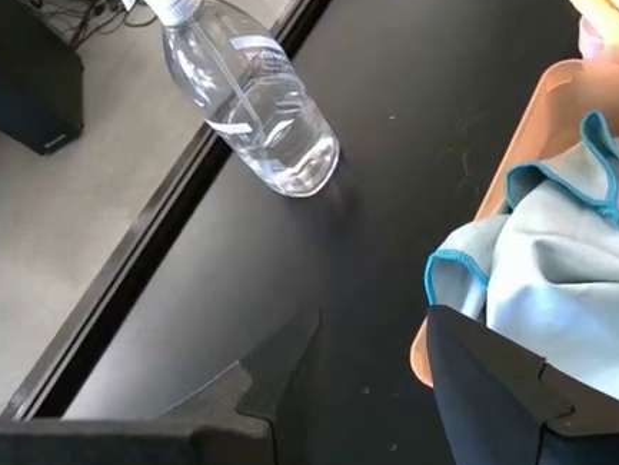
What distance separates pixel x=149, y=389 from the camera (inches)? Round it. 17 inches or so.
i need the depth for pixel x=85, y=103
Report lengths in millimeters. 2374 millimeters or so.
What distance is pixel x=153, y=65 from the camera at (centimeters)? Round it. The camera is 227 centimeters from pixel x=153, y=65.
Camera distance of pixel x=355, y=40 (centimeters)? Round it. It's 52 centimeters away.
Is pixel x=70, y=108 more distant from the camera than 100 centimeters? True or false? true
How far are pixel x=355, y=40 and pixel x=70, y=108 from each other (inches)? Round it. ~84 inches
